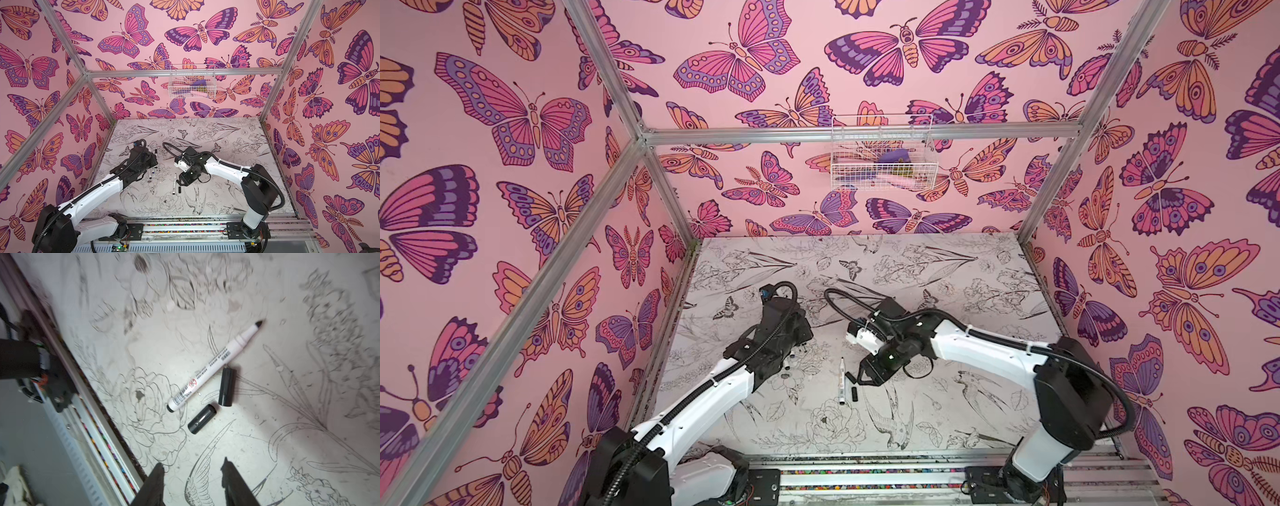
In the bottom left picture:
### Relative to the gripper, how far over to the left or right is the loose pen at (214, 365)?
right 0.9 inches

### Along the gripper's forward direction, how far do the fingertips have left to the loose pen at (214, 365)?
about 3.0 inches

